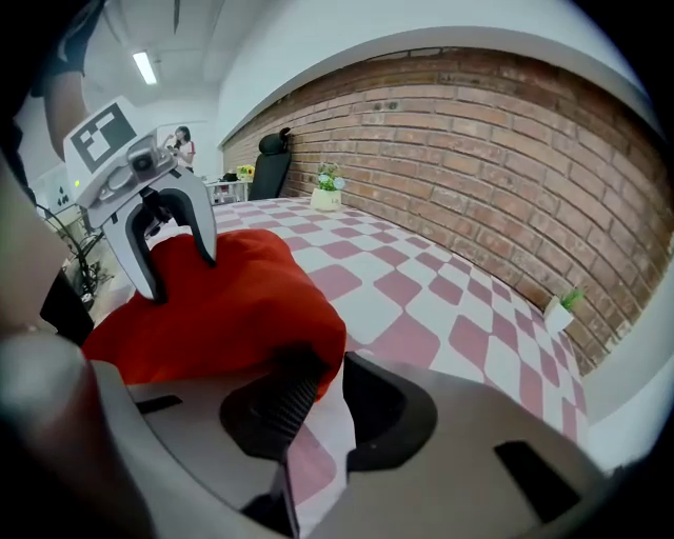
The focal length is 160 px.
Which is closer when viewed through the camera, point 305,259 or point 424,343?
point 424,343

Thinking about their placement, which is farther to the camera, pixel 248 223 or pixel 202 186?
pixel 248 223

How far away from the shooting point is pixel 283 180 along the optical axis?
85.4 cm

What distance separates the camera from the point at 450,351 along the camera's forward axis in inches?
6.39

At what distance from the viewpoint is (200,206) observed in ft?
0.397

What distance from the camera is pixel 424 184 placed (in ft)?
1.452

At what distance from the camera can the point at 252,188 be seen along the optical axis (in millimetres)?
1104

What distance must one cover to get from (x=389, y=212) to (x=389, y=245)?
10.19 inches

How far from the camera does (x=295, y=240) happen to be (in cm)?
34.6

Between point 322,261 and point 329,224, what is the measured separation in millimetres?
211

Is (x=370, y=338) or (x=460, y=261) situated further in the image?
(x=460, y=261)

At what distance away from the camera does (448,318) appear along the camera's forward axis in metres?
0.208

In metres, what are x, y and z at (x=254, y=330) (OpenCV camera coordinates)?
(-0.062, 0.043, 0.115)

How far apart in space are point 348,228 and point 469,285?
0.345 m

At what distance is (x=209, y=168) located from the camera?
107.50 inches

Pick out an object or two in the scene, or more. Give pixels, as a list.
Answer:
- brick wall (475, 138)

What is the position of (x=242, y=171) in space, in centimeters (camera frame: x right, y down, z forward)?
(-92.3, -107.2, 133.7)

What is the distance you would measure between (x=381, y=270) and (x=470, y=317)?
178mm
